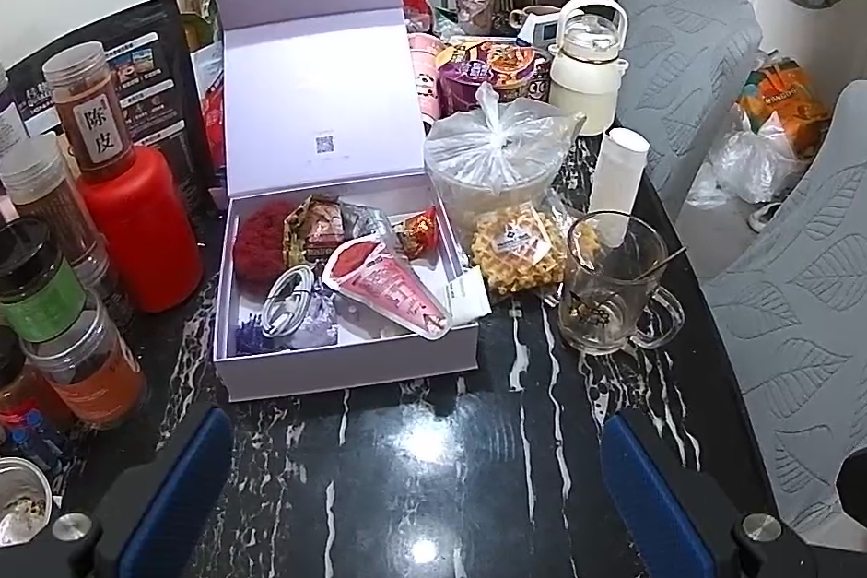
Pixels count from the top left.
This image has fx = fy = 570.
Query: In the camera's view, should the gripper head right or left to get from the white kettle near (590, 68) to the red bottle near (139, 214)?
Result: left
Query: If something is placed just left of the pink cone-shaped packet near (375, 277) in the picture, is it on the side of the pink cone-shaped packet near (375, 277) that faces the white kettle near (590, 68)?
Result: no
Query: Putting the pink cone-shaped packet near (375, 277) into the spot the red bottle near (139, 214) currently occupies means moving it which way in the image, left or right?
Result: left
